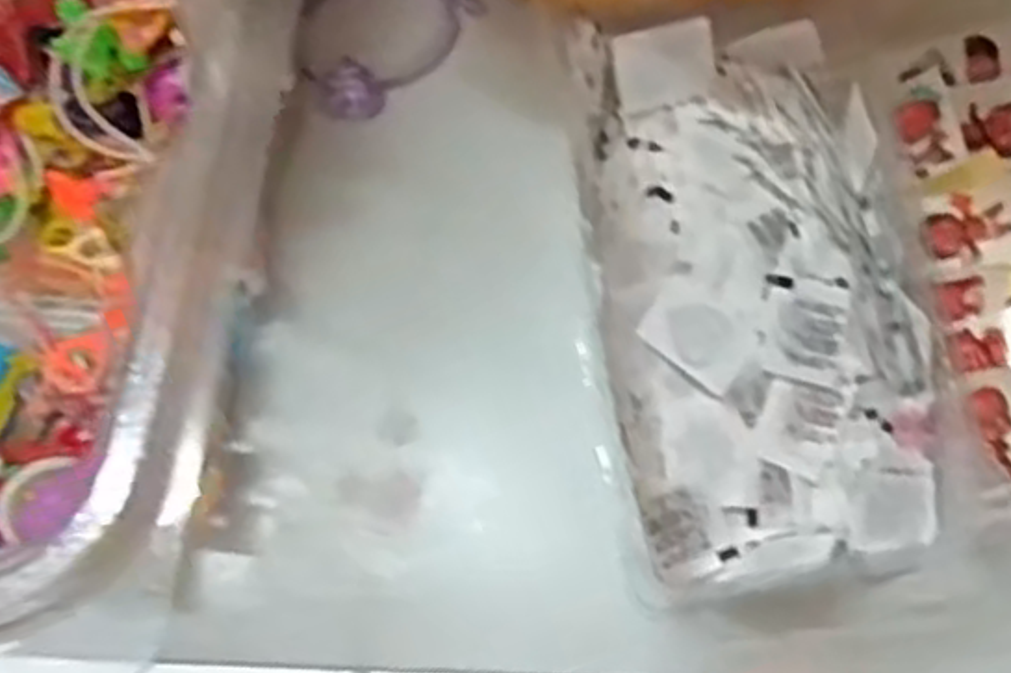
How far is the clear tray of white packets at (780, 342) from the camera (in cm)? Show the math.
Edges: (699, 15), (772, 593)
Physical size ≈ 17.3 cm
Size in pixels = √((772 - 699)² + (593 - 15)²) = 583 px
Focal length ≈ 1210 px
Distance = focal length × physical size / size in pixels = 1210 × 17.3 / 583 = 35.9 cm
